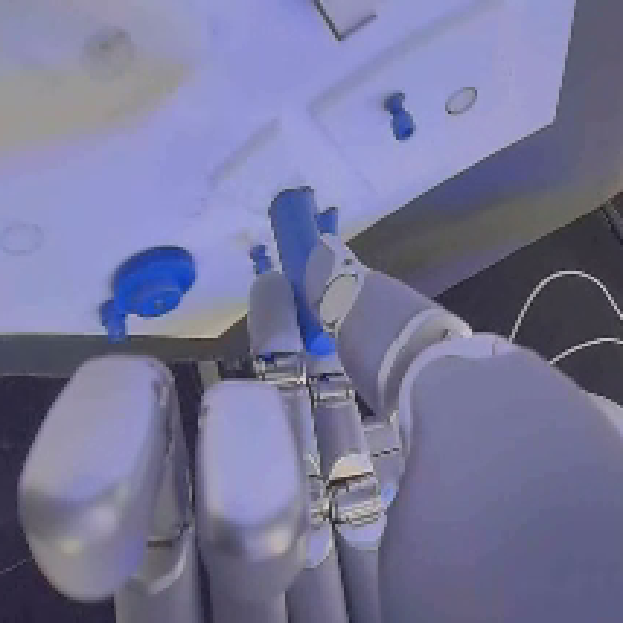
viewer distance to the spot at pixel column 315, row 190: 281 mm.
the spot at pixel column 420, row 82 depth from viewpoint: 216 mm.
dist the spot at pixel column 80, row 318 to the spot at pixel column 470, row 179: 354 mm.
measured depth of the spot at pixel column 80, row 318: 294 mm.
depth to the spot at pixel column 484, row 112: 260 mm.
deeper of the spot at pixel column 339, row 33 and the spot at pixel column 455, row 88: The spot at pixel column 455, row 88.
lens-to-spot at pixel column 470, row 179 distance: 358 mm.
